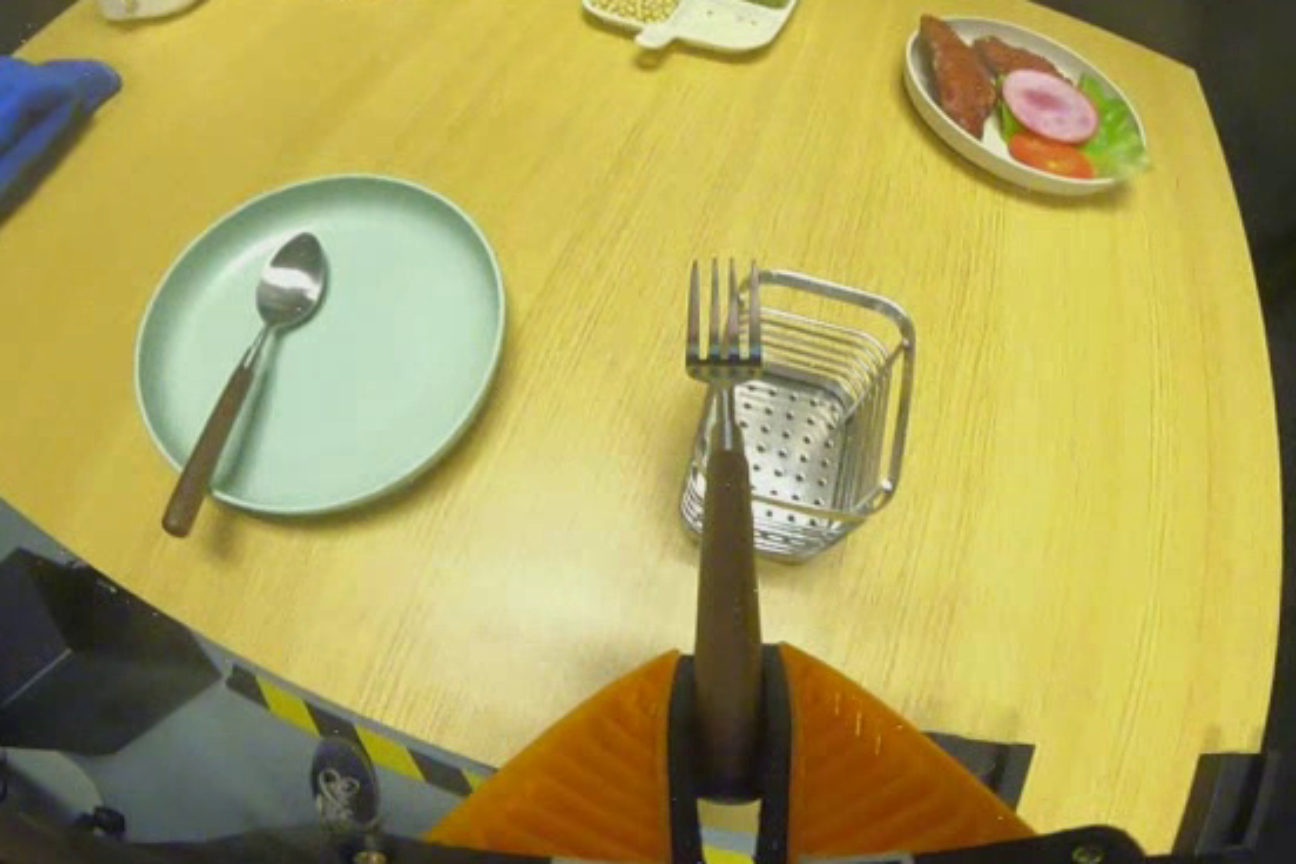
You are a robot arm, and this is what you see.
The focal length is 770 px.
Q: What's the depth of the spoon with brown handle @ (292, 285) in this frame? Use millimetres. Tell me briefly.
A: Estimated at 371mm.
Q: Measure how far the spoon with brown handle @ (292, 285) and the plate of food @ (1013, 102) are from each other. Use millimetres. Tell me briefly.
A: roughly 492mm
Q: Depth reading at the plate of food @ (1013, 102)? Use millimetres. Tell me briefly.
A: 500mm or so.
